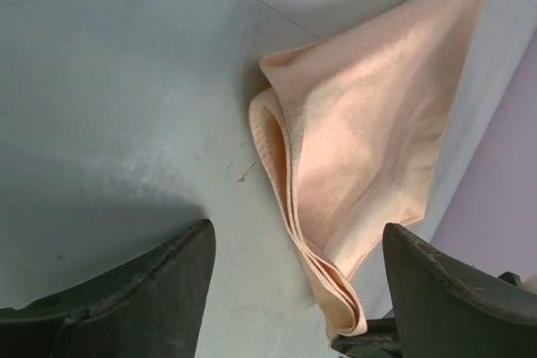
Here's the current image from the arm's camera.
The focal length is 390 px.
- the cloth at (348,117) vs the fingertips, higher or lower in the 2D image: Higher.
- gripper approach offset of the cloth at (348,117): 7 cm.
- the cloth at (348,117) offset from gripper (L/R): 3 cm right.
